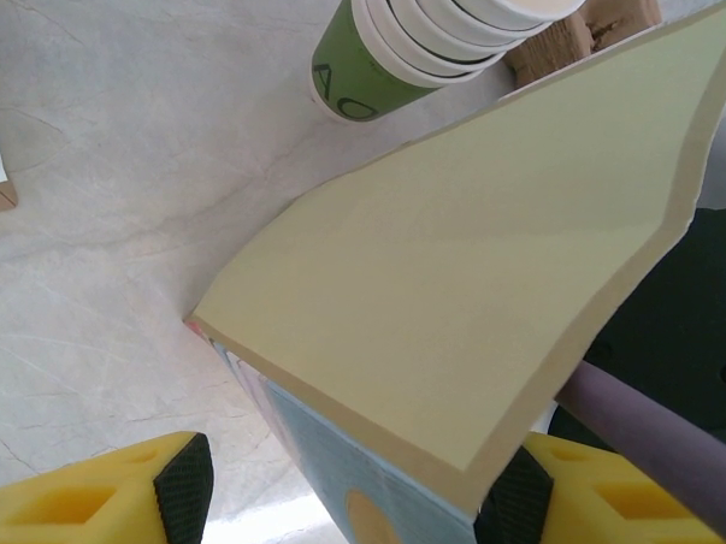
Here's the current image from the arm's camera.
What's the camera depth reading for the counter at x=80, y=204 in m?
The distance from the camera to the counter at x=80, y=204 is 0.265 metres.
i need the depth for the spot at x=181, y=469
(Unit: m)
Judging by eye, the spot at x=181, y=469 is 0.077 metres from the camera.
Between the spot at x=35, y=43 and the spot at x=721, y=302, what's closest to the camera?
The spot at x=35, y=43 and the spot at x=721, y=302 differ in depth, and the closer of them is the spot at x=721, y=302.
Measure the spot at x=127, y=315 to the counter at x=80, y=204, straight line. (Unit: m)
The direct distance between the spot at x=127, y=315 and the counter at x=80, y=204 works out to 0.069 metres.
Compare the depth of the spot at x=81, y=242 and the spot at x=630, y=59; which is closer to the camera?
Between the spot at x=81, y=242 and the spot at x=630, y=59, the one closer to the camera is the spot at x=630, y=59.
